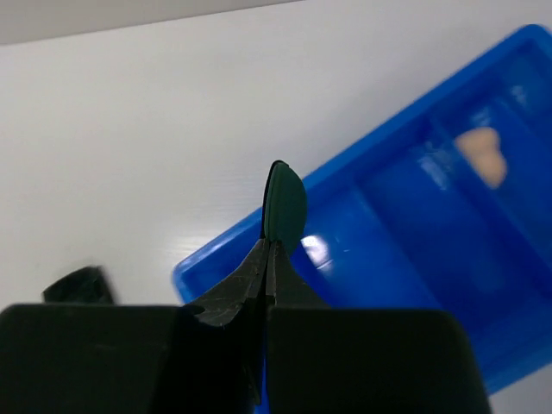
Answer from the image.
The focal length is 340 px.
How far does the camera sit from pixel (254,164)?
Answer: Close to 0.370 m.
How far is pixel (164,172) away from pixel (213,278)?
Answer: Somewhere around 0.142 m.
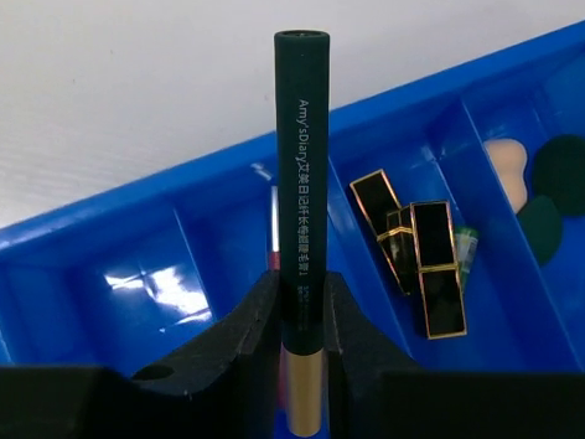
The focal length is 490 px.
How far does the camera sit from pixel (277,275)?
Answer: Close to 0.136 m.
How far is pixel (4,294) away from pixel (324,241)?
Answer: Somewhere around 0.163 m.
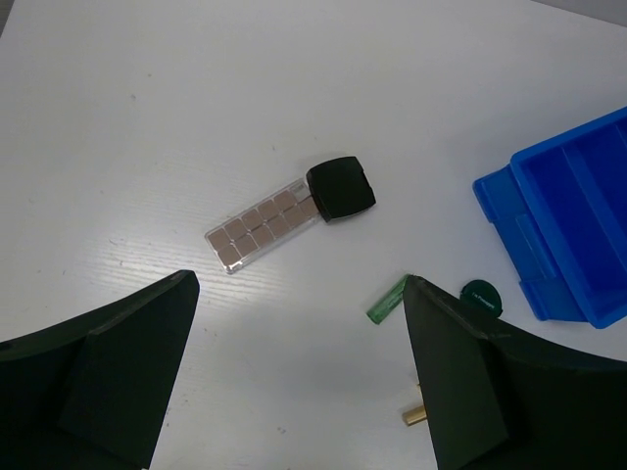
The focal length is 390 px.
How far does the camera sit from pixel (507,422)?
Answer: Close to 0.071 m.
How far is pixel (515,192) away from pixel (608,30)?
Answer: Somewhere around 0.363 m.
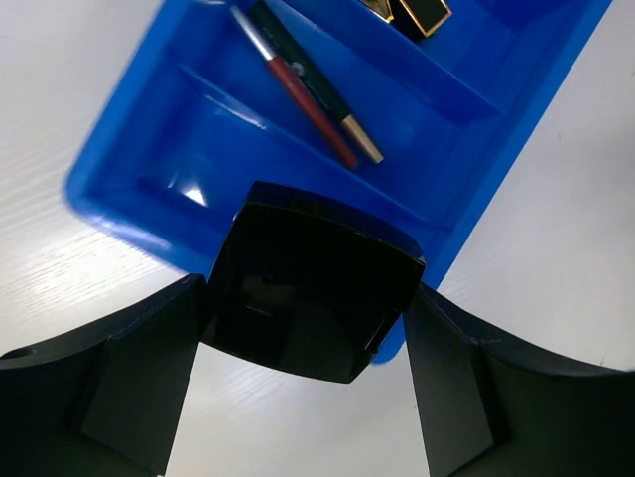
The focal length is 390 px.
How far does the camera sit from pixel (7,141)?
Answer: Close to 0.248 m.
How far is pixel (8,139) away from pixel (611,172)?
Answer: Somewhere around 0.460 m.
